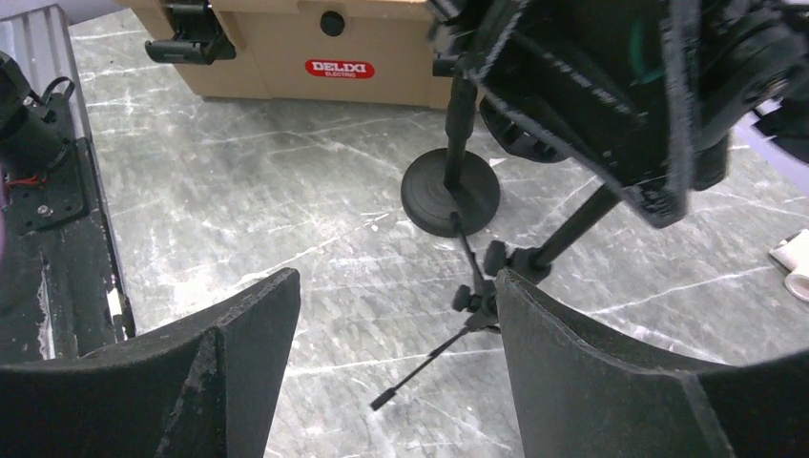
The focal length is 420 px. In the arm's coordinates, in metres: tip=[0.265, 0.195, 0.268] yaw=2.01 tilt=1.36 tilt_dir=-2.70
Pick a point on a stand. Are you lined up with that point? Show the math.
Stand: pixel (450, 185)
Spot straight below the gripper: (406, 380)
Error right in the image ≈ 0.045 m
Error up in the image ≈ 0.194 m
Image right, in the arm's axes = (cos(yaw), sin(yaw)) = (cos(2.01), sin(2.01)) = (-0.425, 0.905)
Image up, in the arm's axes = (-sin(yaw), cos(yaw)) = (-0.905, -0.425)
Move = error right × image right + error up × image up = 0.045 × (-0.425, 0.905) + 0.194 × (-0.905, -0.425) = (-0.195, -0.042) m
New position = tip + move = (0.265, 0.195) + (-0.195, -0.042) = (0.070, 0.153) m
Length of the move = √((-0.195)² + (-0.042)²) = 0.199 m
Lined up (within 0.02 m)? 0.199 ≥ 0.02, so no
